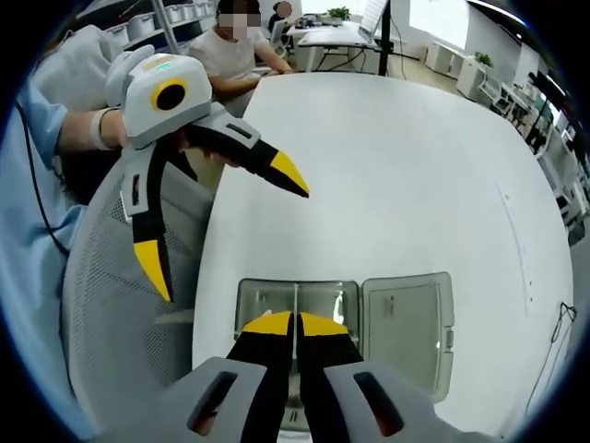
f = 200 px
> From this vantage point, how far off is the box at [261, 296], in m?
I'd estimate 0.179 m.
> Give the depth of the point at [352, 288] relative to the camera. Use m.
Roughly 0.173 m from the viewpoint.
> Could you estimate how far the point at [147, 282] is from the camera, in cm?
Close to 20.8 cm.
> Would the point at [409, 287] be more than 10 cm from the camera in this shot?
yes
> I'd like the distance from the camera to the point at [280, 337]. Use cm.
About 7.8 cm from the camera.
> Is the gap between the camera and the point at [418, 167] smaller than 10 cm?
no
